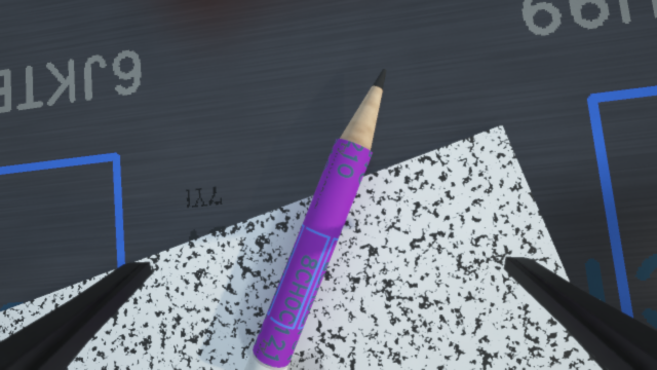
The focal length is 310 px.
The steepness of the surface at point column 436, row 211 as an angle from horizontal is 0°.
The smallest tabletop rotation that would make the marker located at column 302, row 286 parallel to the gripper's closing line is 68°.
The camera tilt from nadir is 7°.
